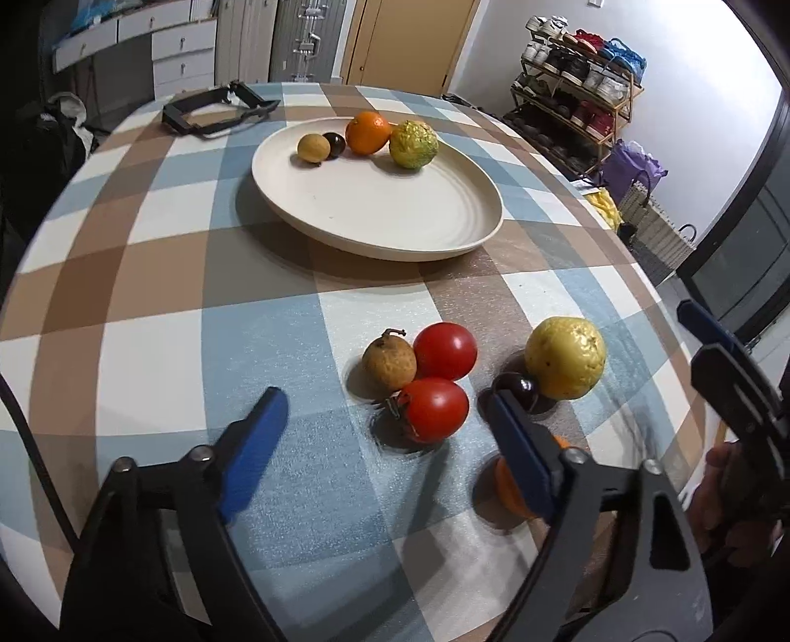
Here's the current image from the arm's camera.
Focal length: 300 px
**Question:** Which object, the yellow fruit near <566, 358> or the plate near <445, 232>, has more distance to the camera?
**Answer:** plate

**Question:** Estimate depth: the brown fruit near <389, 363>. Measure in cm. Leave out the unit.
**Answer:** 12.5

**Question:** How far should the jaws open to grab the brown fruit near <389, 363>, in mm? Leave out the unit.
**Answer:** 23

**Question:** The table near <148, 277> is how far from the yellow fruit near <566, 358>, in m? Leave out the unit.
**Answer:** 0.235

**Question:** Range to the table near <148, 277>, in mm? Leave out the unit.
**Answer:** 141

